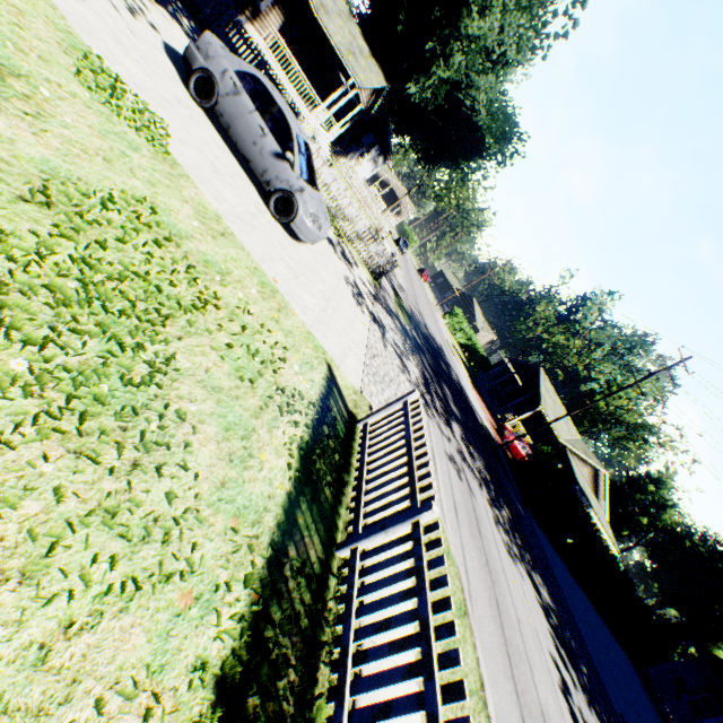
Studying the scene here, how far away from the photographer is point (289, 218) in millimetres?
8719

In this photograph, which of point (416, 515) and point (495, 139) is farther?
point (495, 139)

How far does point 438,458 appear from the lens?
33.7 ft

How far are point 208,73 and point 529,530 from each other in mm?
21020

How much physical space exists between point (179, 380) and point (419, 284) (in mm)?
51136

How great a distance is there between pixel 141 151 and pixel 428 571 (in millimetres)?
6450

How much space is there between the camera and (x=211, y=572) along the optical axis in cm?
278

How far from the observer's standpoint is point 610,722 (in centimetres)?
1107

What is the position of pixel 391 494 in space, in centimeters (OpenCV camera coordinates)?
(37, 166, 452)

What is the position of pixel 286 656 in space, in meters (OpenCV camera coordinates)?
(-0.60, 2.37, 2.90)

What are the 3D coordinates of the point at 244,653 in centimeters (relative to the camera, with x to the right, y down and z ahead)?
(-84, 210, 260)

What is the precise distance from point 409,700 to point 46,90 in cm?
678

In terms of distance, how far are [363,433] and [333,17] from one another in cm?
2784

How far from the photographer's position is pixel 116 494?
2.46m

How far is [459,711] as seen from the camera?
4.45m

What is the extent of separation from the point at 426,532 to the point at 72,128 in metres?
5.95

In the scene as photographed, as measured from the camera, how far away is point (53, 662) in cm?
182

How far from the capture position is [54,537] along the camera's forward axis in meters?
2.07

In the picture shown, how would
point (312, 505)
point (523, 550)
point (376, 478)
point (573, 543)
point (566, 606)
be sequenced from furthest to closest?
point (573, 543), point (566, 606), point (523, 550), point (376, 478), point (312, 505)

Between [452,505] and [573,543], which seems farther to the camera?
[573,543]

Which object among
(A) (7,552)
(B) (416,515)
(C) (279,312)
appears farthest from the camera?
(C) (279,312)

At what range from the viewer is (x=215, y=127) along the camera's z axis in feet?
28.4
